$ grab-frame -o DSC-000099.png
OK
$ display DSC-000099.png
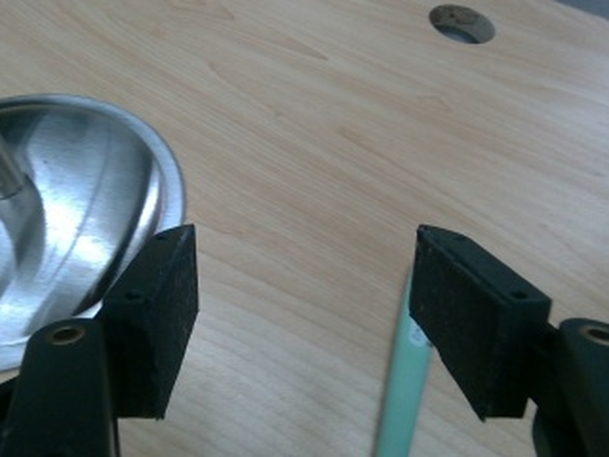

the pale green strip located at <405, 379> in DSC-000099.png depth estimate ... 163 mm
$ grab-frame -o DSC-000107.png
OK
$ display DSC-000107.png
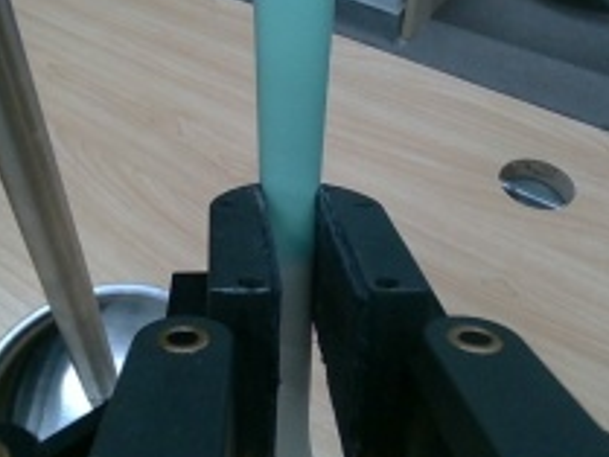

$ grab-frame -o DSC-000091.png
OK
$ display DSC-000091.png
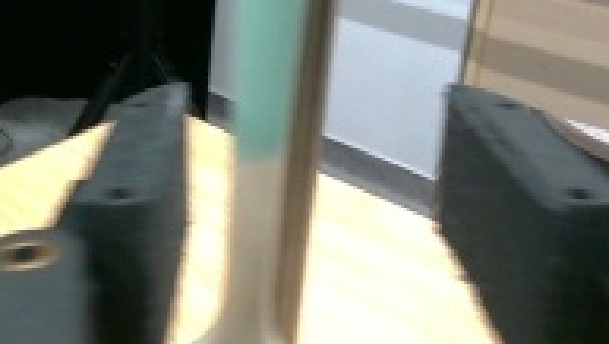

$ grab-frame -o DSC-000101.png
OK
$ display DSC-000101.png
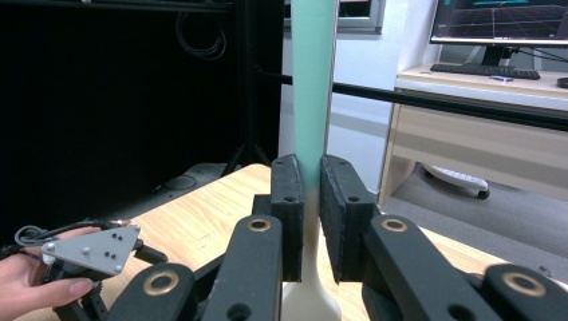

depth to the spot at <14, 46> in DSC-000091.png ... 1586 mm
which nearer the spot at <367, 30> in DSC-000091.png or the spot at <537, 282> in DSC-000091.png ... The spot at <537, 282> in DSC-000091.png
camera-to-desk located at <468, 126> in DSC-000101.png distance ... 1302 mm
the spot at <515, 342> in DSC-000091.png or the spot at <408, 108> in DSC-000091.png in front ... The spot at <515, 342> in DSC-000091.png
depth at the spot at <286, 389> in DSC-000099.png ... 158 mm
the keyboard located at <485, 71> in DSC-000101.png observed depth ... 1389 mm
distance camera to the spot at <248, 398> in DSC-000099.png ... 154 mm
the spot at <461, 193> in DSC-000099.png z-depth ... 226 mm
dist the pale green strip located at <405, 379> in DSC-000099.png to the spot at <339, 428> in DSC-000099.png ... 32 mm
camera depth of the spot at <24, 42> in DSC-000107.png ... 542 mm
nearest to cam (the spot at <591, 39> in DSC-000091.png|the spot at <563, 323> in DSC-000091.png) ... The spot at <563, 323> in DSC-000091.png
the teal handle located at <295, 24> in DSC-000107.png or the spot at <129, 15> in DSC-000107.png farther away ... The spot at <129, 15> in DSC-000107.png
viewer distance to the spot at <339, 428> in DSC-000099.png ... 154 mm
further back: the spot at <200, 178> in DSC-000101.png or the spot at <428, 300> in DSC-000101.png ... The spot at <200, 178> in DSC-000101.png
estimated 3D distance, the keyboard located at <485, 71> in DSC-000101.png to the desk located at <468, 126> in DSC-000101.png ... 320 mm
